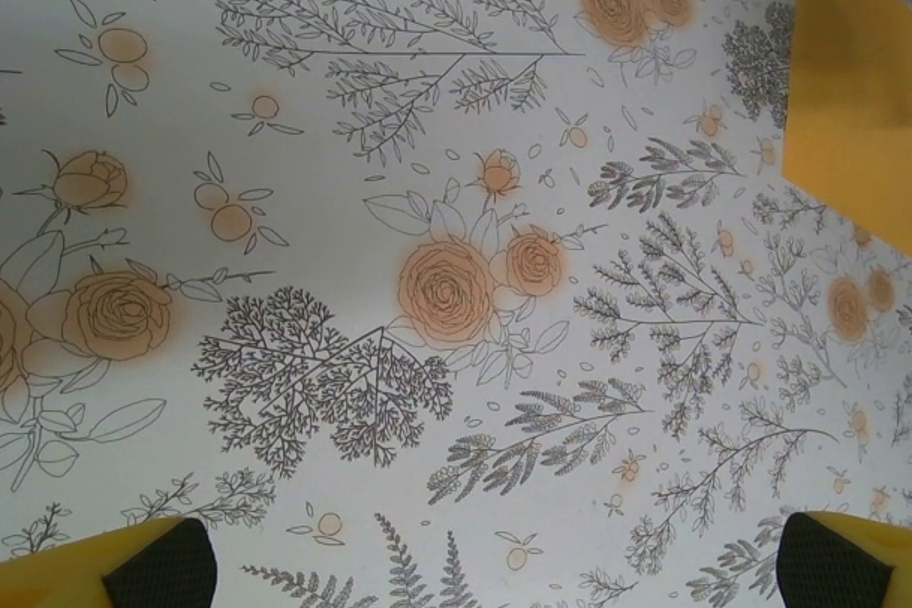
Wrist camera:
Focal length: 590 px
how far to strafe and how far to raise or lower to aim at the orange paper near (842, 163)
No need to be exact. 22 cm to the right, then 1 cm up.
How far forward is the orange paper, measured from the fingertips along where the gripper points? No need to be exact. About 30 cm.
